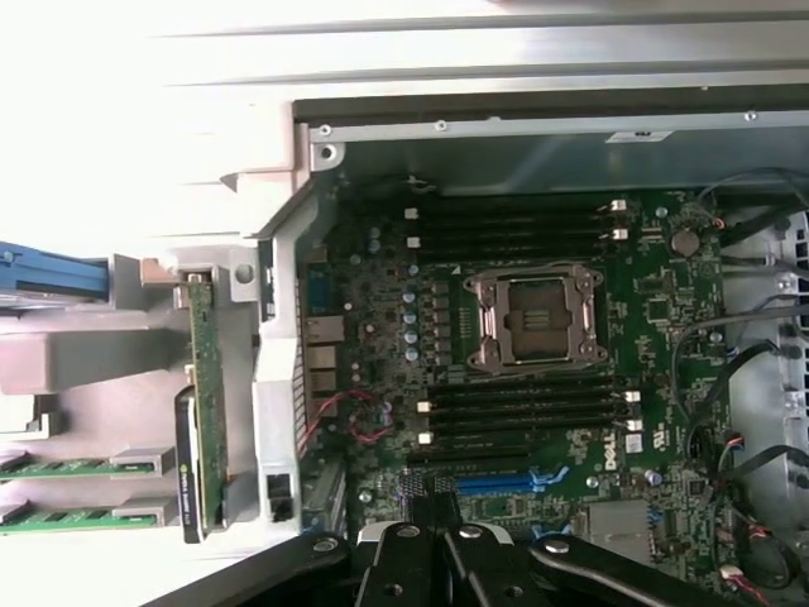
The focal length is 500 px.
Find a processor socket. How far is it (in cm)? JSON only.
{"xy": [537, 310], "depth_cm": 36.1}
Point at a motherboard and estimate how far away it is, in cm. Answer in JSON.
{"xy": [489, 338], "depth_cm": 35.8}
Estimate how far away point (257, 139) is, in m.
0.211
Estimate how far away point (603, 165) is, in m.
0.302
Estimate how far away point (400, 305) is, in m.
0.360
